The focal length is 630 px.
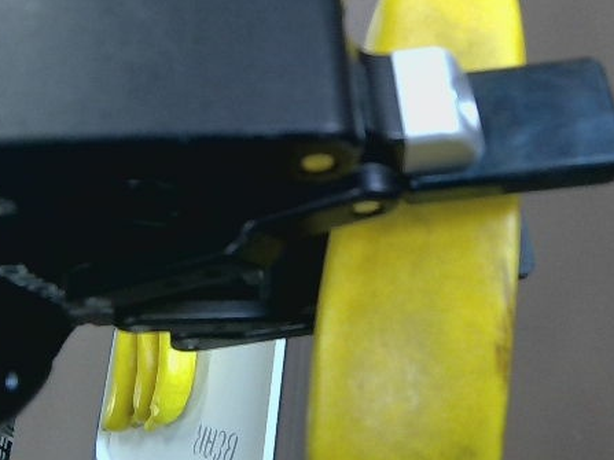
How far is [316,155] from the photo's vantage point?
9.5 cm

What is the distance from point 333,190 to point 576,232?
0.969ft

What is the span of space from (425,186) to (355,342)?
1.20 inches

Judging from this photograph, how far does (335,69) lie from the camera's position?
95mm

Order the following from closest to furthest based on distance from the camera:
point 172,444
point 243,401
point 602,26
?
point 602,26 → point 243,401 → point 172,444

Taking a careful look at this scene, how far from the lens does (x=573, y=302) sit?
0.354 meters

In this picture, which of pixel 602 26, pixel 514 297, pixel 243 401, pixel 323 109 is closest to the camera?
pixel 323 109

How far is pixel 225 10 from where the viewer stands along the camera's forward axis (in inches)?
3.79

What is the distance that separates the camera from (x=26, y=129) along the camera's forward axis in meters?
0.089

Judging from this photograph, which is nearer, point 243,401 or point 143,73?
point 143,73

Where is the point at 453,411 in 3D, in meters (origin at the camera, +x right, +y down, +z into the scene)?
(0.025, 0.031, 0.109)

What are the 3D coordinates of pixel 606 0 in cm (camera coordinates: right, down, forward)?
(18.1, -13.8, 36.9)

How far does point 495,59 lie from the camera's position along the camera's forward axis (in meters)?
0.120

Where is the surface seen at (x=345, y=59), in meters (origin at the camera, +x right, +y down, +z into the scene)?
(0.006, -0.026, 0.097)

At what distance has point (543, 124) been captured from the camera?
0.349 feet

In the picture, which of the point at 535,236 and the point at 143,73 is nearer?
the point at 143,73

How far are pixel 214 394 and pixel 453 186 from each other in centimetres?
57.5

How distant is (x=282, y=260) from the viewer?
14.8cm

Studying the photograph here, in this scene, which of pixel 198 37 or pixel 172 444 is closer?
pixel 198 37

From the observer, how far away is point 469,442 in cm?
10.8

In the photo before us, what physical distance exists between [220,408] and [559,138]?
0.572 metres

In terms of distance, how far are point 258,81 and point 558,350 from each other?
0.315m

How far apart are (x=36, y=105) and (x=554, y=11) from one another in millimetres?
386
